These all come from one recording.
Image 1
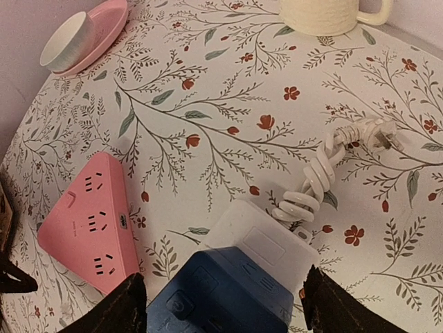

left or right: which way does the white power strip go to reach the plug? Right.
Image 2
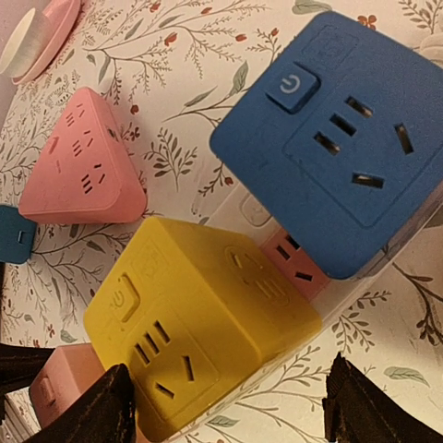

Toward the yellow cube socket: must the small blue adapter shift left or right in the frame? Left.
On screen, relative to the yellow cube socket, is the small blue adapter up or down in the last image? Up.
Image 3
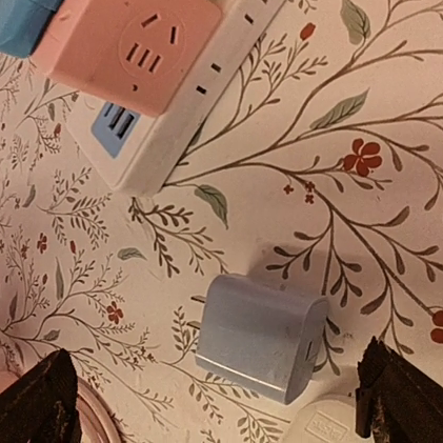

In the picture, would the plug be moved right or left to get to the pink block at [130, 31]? Left.
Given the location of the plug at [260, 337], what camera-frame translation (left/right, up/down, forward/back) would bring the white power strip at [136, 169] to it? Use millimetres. 54 millimetres to the right; 61 millimetres down; 52 millimetres back.
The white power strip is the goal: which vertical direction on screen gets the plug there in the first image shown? Down.
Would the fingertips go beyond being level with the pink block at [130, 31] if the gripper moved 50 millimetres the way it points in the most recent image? No.
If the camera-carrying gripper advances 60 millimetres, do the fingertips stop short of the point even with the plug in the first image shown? Yes.
